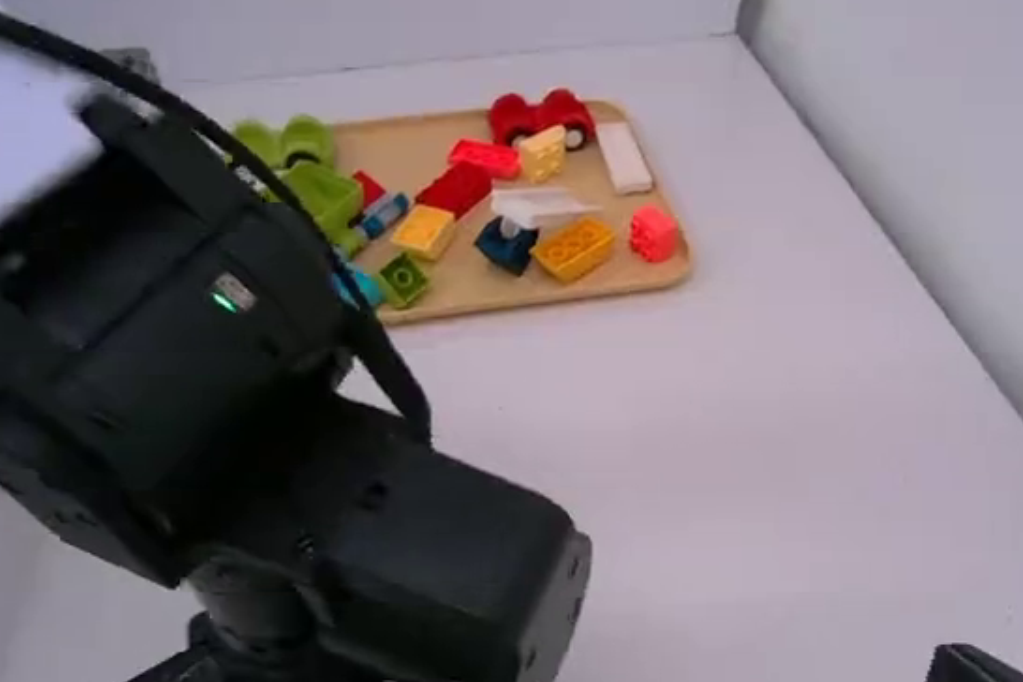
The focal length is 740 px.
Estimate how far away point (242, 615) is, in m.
0.212
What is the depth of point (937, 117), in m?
0.577
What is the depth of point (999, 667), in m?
0.082
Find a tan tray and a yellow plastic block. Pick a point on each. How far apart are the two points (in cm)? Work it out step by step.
Tan tray: pixel (401, 154), depth ≈ 67.2 cm
Yellow plastic block: pixel (579, 248), depth ≈ 56.7 cm
Difference in the image plane ≈ 19.7 cm
Depth difference = 67.2 - 56.7 = 10.5 cm
Straight-line distance = √(difference in the image plane² + depth difference²) = √(19.7² + 10.5²) = 22.3 cm
